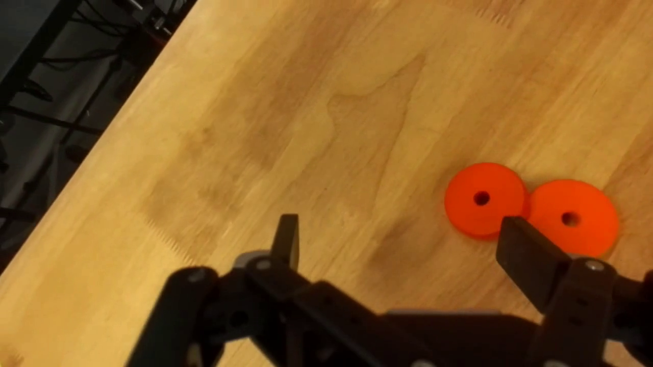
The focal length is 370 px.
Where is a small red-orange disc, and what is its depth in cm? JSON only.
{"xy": [486, 195], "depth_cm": 18.0}
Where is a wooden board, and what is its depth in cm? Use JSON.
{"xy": [314, 107], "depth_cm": 23.4}
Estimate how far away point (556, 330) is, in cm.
8.1
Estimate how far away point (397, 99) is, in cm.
21.7
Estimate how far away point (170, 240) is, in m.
0.244
